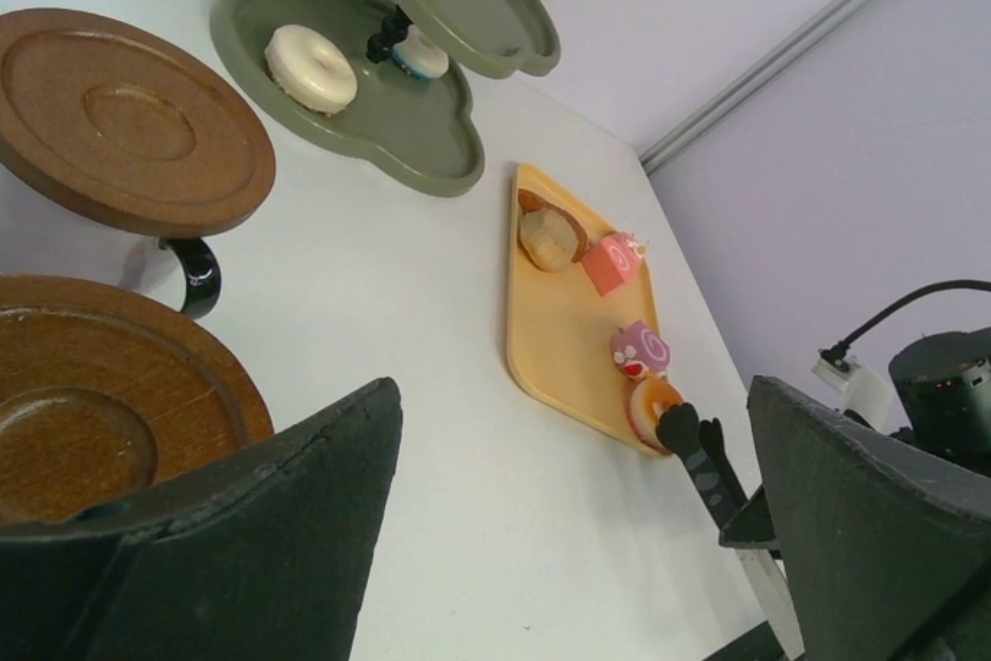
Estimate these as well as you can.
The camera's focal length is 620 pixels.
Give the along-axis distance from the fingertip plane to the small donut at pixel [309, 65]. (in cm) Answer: 36.1
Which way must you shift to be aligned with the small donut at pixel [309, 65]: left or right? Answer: left
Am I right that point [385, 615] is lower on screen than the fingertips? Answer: yes
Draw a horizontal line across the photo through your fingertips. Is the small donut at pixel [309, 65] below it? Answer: no
